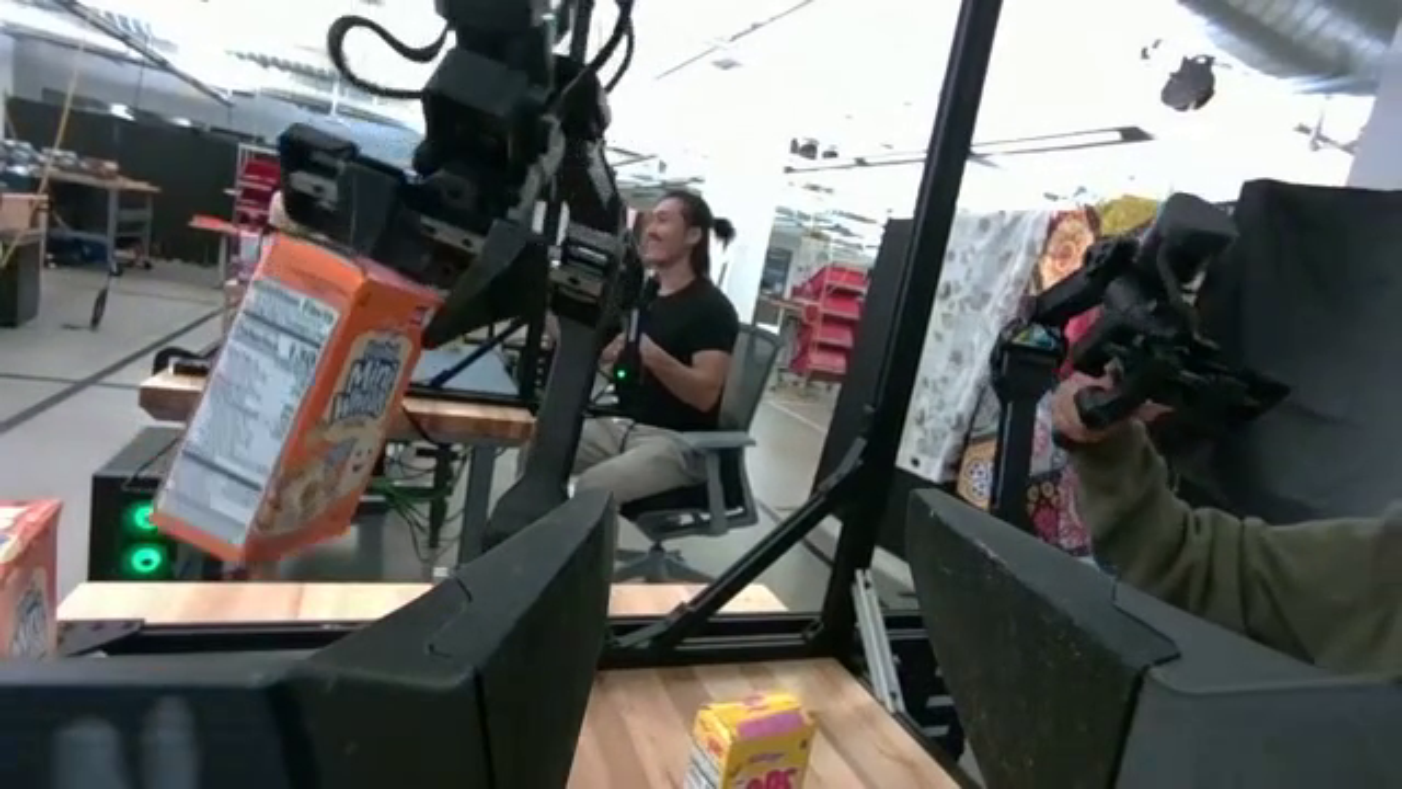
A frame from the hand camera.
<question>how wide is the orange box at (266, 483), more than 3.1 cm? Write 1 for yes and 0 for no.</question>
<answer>1</answer>
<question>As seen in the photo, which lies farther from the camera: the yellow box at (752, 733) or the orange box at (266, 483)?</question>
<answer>the yellow box</answer>
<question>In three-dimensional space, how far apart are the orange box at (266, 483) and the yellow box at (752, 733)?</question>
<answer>34.1 cm</answer>
